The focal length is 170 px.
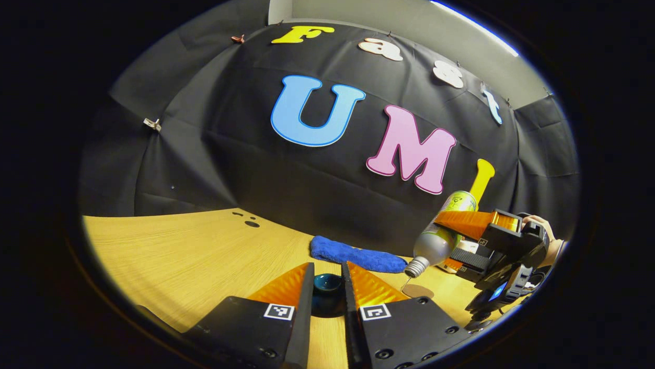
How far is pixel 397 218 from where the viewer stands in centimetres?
59.5

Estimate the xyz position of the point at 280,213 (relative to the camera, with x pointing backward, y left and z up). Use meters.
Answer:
(-0.608, 0.176, -0.123)

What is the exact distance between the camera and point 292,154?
576mm

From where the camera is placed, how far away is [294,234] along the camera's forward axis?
0.562 metres

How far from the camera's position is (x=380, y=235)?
0.599 m

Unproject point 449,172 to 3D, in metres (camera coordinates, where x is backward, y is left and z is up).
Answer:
(-0.584, -0.530, 0.060)

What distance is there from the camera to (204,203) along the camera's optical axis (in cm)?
54.7

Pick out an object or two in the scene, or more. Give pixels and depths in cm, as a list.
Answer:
- lid (328, 283): 11.7 cm

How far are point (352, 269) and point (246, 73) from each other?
2.892 feet

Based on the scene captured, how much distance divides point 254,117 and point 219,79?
1.073 ft

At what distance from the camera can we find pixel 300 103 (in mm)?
564

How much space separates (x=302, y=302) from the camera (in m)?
0.071

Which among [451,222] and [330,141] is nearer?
[451,222]

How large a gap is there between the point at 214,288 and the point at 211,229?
0.800ft

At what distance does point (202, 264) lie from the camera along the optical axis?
0.615 feet

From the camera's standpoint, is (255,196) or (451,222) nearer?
(451,222)

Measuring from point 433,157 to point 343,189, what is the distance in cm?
40.4
